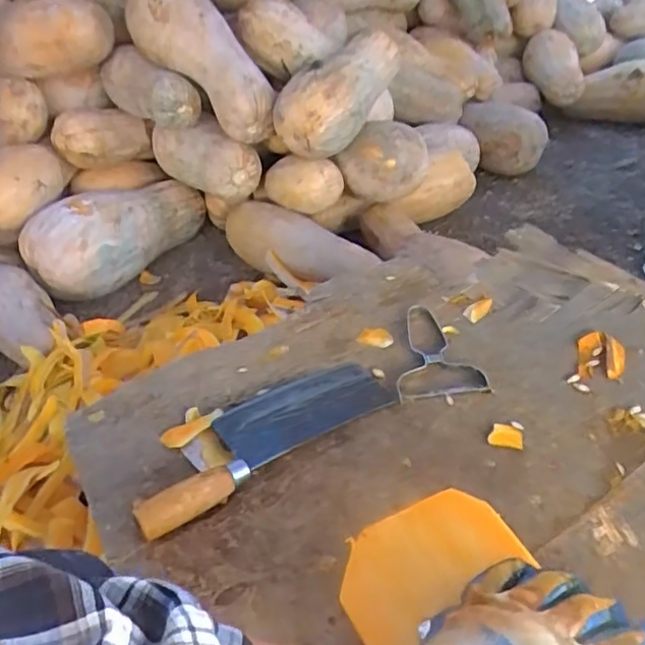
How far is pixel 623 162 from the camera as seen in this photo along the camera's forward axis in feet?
5.910

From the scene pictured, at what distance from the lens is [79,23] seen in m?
1.014

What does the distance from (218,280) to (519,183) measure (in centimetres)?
82.6

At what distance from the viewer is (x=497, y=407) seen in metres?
0.606

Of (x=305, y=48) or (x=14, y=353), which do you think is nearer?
(x=14, y=353)

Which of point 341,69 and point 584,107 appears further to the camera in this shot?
point 584,107

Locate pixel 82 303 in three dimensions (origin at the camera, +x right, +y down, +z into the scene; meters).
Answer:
(-0.482, -0.038, 1.235)

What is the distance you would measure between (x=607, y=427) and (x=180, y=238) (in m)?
1.047

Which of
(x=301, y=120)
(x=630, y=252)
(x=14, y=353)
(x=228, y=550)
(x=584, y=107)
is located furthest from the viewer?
(x=584, y=107)

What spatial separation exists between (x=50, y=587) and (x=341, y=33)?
1.538 metres

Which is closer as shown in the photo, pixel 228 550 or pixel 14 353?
pixel 228 550

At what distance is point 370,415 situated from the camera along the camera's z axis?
61.2 cm

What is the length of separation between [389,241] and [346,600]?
0.936m

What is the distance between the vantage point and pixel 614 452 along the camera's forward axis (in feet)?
1.806

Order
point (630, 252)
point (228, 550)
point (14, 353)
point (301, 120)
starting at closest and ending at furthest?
point (228, 550) < point (14, 353) < point (301, 120) < point (630, 252)

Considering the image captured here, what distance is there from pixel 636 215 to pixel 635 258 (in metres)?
0.254

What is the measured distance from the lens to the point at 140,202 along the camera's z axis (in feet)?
4.221

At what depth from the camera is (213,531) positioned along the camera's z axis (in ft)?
1.705

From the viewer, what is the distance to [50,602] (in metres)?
0.234

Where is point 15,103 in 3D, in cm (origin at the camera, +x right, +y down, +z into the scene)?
(-56.9, -40.6, 113.8)

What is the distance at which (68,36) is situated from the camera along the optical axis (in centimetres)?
108.2

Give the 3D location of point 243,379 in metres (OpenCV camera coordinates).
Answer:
(-0.087, 0.063, 0.678)

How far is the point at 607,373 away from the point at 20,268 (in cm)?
102.0
